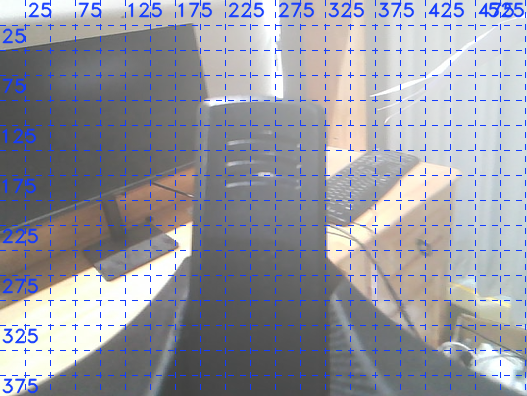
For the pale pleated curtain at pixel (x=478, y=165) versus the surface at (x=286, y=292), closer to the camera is the surface at (x=286, y=292).
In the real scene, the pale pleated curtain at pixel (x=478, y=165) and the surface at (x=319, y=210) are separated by 153.6 centimetres, point to point.
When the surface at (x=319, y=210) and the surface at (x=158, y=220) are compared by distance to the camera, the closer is the surface at (x=319, y=210).
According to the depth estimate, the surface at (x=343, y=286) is 10.4 centimetres from the camera.
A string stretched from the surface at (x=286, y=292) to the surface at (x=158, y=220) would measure 97.9 centimetres.
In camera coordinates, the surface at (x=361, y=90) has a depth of 125.5 centimetres.
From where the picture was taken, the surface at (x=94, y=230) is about 100.6 centimetres away.
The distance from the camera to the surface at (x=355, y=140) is 133.1 centimetres.
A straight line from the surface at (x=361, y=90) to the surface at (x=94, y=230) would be 86.0 centimetres long.
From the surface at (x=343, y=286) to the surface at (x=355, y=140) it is 127.4 centimetres.
